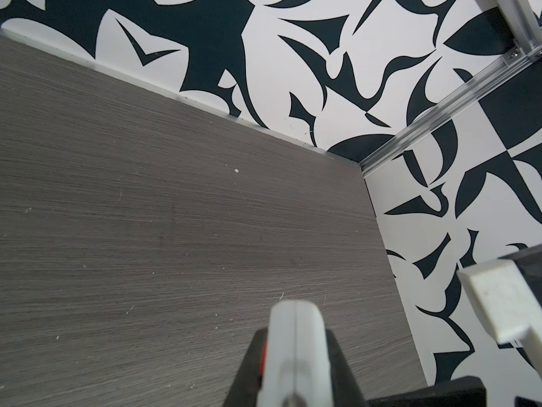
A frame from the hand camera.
### Which sits closer to the camera, the spot at 176,386 or the spot at 354,55, in this frame? Answer in a sentence.
The spot at 176,386 is the nearer one.

### Which sits closer to the camera, the spot at 113,108 or the spot at 38,208, in this frame? Answer in a sentence.
The spot at 38,208 is the nearer one.

### please estimate depth for the spot at 171,178
I need it in millimeters. Answer in a sentence.
The depth is 388 millimetres.

